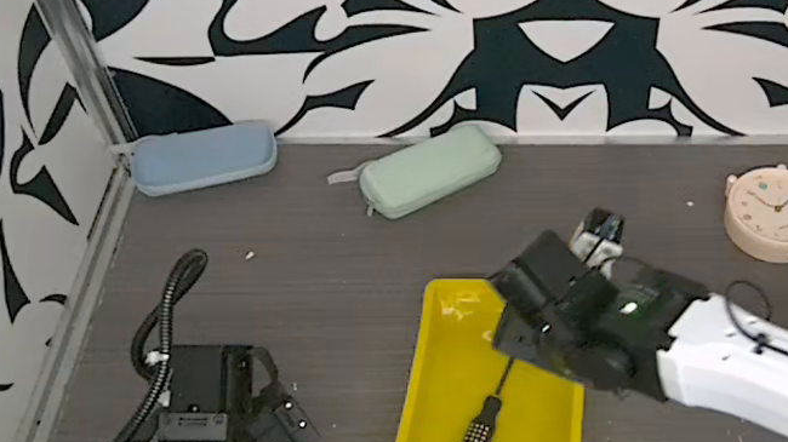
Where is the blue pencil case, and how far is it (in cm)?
(170, 164), 118.8 cm
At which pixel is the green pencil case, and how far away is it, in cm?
(404, 182), 116.7 cm
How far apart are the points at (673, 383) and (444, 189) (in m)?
0.635
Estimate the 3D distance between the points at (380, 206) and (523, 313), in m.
0.499
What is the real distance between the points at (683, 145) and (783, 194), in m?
0.181
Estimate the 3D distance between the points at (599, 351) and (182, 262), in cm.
32.6
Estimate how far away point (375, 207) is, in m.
1.140
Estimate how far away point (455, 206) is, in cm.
117.6
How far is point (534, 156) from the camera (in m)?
1.235
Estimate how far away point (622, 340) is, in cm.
61.1
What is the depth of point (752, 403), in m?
0.571
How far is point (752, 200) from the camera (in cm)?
113.7
